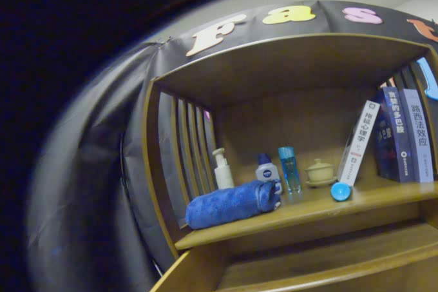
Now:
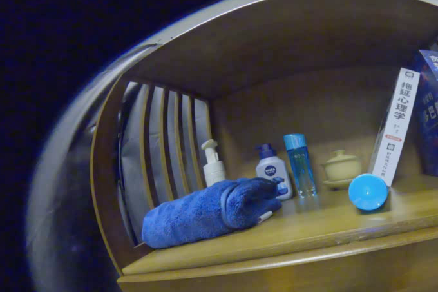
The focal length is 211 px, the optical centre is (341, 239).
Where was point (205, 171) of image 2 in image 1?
[216, 173]
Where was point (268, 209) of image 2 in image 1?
[278, 200]
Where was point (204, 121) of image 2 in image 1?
[210, 129]
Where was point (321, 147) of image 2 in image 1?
[303, 156]
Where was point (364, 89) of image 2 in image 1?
[337, 109]
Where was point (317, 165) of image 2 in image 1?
[301, 170]
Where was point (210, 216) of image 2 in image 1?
[250, 204]
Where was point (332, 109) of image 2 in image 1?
[312, 126]
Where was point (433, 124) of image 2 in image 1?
[384, 143]
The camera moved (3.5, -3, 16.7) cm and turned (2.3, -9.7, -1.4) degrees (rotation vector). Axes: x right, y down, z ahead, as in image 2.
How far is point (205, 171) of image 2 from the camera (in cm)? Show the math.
Match in image 1: (216, 173)
Lens distortion: too large to triangulate
Depth by eye ≈ 33.4 cm
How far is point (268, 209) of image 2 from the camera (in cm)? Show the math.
Match in image 1: (278, 200)
Lens distortion: too large to triangulate
Depth by eye ≈ 25.3 cm
